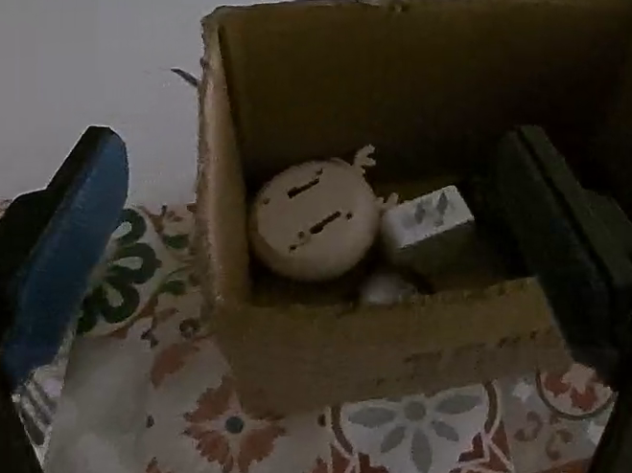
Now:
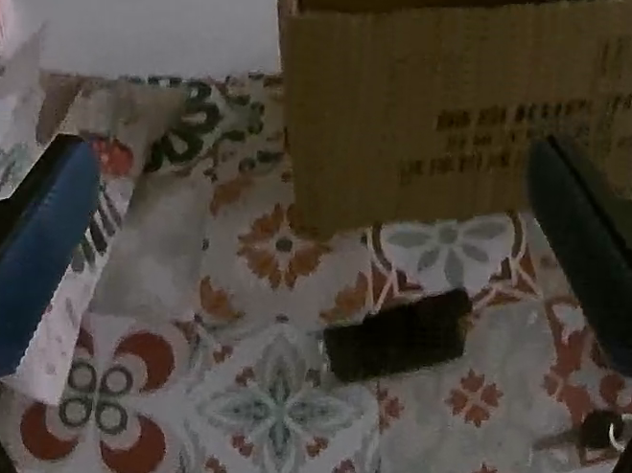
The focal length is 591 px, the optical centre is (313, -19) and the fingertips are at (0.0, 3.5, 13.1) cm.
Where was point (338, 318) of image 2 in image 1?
out of view
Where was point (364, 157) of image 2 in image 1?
[317, 383]
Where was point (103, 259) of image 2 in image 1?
[41, 451]
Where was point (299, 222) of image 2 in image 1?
[249, 403]
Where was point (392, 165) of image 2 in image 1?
[350, 384]
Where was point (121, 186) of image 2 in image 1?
[52, 369]
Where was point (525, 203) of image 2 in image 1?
[504, 373]
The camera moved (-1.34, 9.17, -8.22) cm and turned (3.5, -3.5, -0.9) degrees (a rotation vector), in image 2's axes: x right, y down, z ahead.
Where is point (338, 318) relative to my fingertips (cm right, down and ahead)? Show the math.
Same point in image 1: out of view, so can't triangulate
Estimated depth ~ 26.6 cm
Right of the camera ~ 1.3 cm
Down from the camera ~ 17.2 cm
From the fingertips = (right, down, depth) - fingertips = (1.3, 17.2, 26.6) - (0.0, 3.5, 13.1) = (1.3, 13.7, 13.5) cm
Is that point where the fingertips would close? no
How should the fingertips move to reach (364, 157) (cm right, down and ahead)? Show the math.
Same point in image 1: (317, 383)
Lens distortion: too large to triangulate
Estimated depth ~ 27.1 cm
Right of the camera ~ 2.5 cm
Down from the camera ~ 8.4 cm
From the fingertips = (right, down, depth) - fingertips = (2.5, 8.4, 27.1) - (0.0, 3.5, 13.1) = (2.5, 4.9, 14.0) cm
Is that point where the fingertips would close? no
